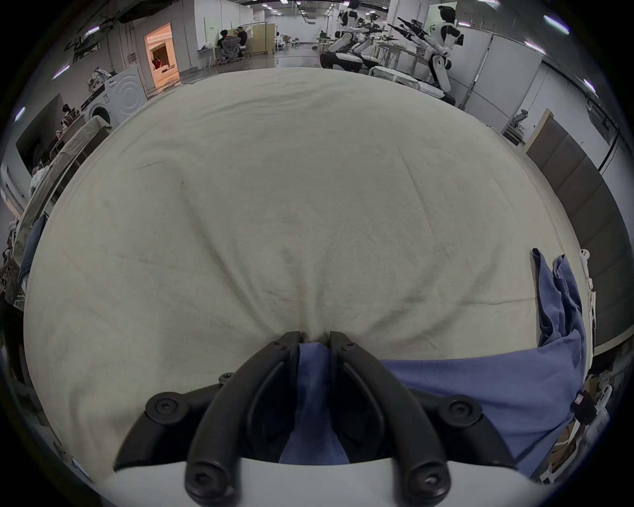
(1) How far away from the viewer does the point at (457, 141) sit? Answer in centimeters. Leave out the unit.
Solution: 24.8
(2) Depth estimate for the point at (410, 144), please. Answer in centimeters. Leave out the unit.
Solution: 20.3
(3) Which one is closer to the lens, the point at (196, 108) or the point at (452, 118), in this image?
Solution: point at (196, 108)
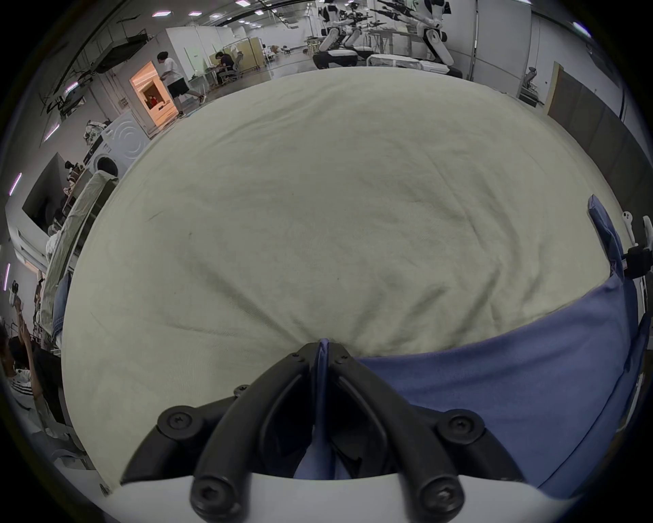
(4) How far away from the viewer does the point at (264, 147) sit? Answer in centimeters. Leave out the unit.
Solution: 18.2
(5) Depth estimate for the point at (274, 142), please. Answer in centimeters. Leave out the unit.
Solution: 18.4
(6) Which one is closer to the lens, the point at (301, 236) or the point at (476, 141), in this image?
Solution: point at (301, 236)
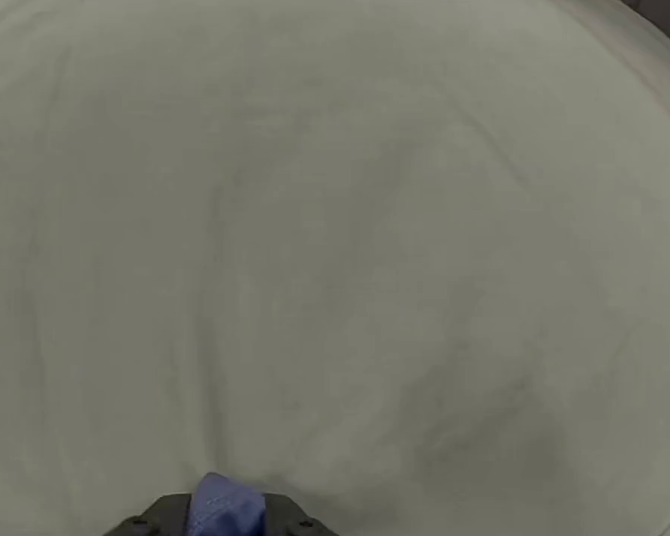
(7) How far away from the viewer does the point at (317, 168) sit? Answer in centimeters. Leave out the unit.
Solution: 16.5
(8) Depth estimate for the point at (345, 88), please. Answer in centimeters. Leave out the unit.
Solution: 20.8
(9) Which one is closer to the lens, the point at (119, 290) or the point at (556, 233), in this image?
Solution: point at (119, 290)
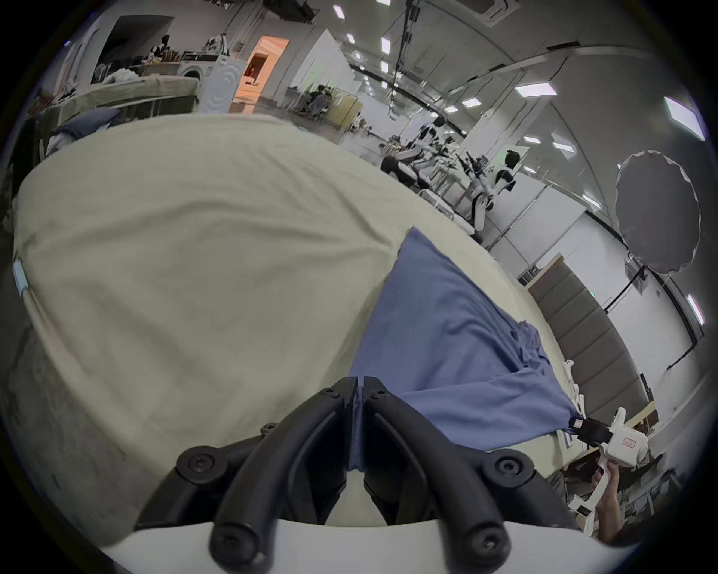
(10) How far away from the viewer does the point at (290, 164) sit? Answer in centimeters. Leave out the unit.
Solution: 38.5
(11) Depth estimate for the point at (429, 172), please. Answer in centimeters. Leave out the unit.
Solution: 474.0
(12) Which one is closer to the lens, the point at (525, 246) or the point at (501, 207), in this image?
Solution: point at (525, 246)
